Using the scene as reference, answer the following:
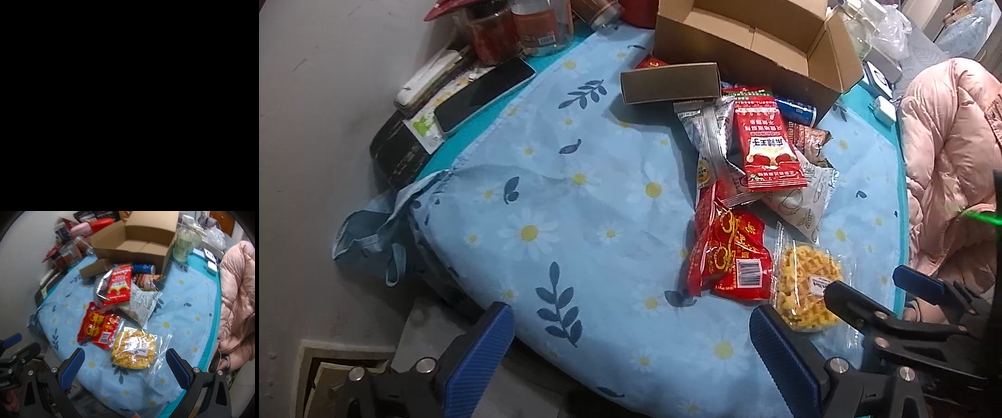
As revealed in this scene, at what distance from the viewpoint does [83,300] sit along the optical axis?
10.66 inches

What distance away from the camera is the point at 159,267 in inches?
8.54

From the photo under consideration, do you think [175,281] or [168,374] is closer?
[168,374]

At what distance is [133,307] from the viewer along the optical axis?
194 mm

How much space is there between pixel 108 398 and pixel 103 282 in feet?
0.913

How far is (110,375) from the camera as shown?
0.607 ft

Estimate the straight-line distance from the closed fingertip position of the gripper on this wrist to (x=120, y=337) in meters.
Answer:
0.063

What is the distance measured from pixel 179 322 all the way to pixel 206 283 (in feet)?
0.662

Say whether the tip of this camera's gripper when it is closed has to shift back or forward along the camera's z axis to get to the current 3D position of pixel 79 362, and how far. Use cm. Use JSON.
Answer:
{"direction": "back", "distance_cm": 3.8}

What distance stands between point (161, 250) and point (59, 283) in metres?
0.440

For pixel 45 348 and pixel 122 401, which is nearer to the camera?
pixel 122 401

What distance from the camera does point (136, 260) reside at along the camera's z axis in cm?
22.3

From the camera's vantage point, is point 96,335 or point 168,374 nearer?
point 168,374

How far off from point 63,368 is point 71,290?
0.306 metres

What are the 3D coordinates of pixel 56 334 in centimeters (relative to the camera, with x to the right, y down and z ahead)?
(-20.9, 4.5, 24.0)

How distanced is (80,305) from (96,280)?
3.40 inches

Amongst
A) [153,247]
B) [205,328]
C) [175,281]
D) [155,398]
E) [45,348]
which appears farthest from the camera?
[45,348]

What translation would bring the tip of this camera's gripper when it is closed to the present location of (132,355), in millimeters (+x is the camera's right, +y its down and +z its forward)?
(12, 28, 40)

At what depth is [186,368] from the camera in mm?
65

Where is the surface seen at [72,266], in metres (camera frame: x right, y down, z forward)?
(-0.245, -0.247, 0.355)

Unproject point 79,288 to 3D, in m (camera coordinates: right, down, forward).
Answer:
(-0.156, -0.105, 0.292)

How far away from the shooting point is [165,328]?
20.8cm

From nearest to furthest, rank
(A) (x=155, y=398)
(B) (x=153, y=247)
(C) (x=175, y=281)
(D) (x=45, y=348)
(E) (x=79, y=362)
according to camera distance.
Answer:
(E) (x=79, y=362) < (A) (x=155, y=398) < (C) (x=175, y=281) < (B) (x=153, y=247) < (D) (x=45, y=348)

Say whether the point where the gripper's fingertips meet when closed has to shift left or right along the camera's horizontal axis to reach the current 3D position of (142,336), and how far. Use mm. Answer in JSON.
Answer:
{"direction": "right", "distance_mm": 32}

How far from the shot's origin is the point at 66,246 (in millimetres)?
286

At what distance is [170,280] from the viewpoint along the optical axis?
25.4cm

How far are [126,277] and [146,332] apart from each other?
0.430 feet
